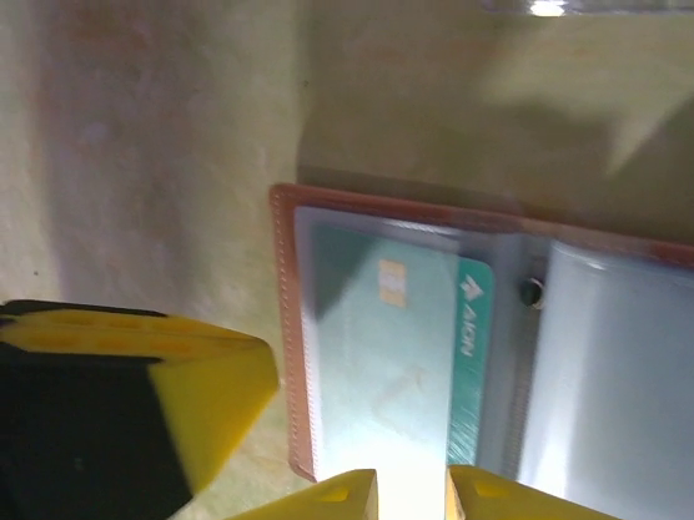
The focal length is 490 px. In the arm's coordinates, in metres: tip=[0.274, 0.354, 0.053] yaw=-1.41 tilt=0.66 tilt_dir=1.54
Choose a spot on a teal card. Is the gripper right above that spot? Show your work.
Teal card: at (375, 362)
Spot straight below the gripper: (484, 423)
Offset right in the image ≈ -0.033 m
Offset up in the image ≈ 0.007 m
Image right, in the arm's axes = (cos(yaw), sin(yaw)) = (cos(-1.41), sin(-1.41)) = (0.160, -0.987)
Image up, in the arm's axes = (-sin(yaw), cos(yaw)) = (0.987, 0.160)
Move = offset right · image right + offset up · image up = -0.033 · (0.160, -0.987) + 0.007 · (0.987, 0.160) = (0.002, 0.034) m
New position = tip + move = (0.274, 0.354) + (0.002, 0.034) = (0.276, 0.388) m
Length of the move = √(0.002² + 0.034²) = 0.034 m
Lined up (within 0.02 m)? 0.034 ≥ 0.02, so no
